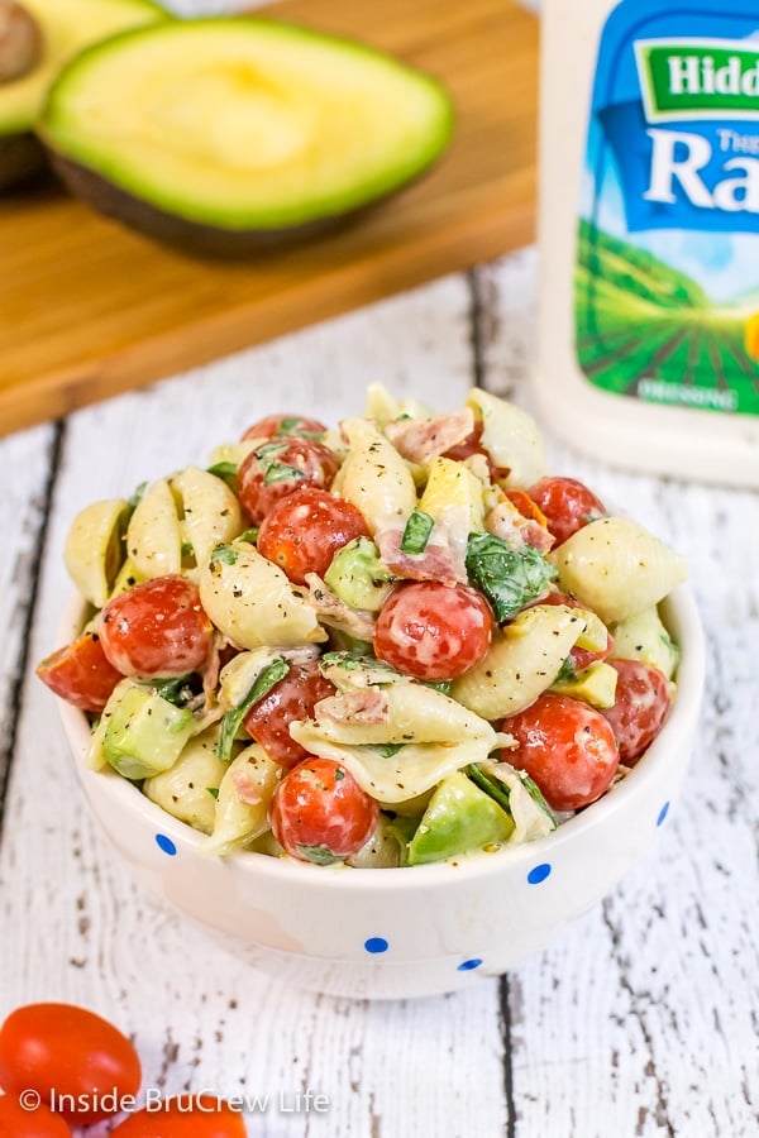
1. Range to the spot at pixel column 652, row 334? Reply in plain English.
61.9cm or so.
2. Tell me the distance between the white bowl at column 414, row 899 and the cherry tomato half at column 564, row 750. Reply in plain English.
4.0cm or so.
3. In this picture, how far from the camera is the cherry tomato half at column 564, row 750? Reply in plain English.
About 42.8cm.
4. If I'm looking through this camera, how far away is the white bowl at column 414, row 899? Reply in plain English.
That's 42.5cm.
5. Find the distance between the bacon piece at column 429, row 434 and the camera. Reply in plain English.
47.4cm from the camera.
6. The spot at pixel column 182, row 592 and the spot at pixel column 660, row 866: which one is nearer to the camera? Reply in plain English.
The spot at pixel column 182, row 592 is the nearer one.
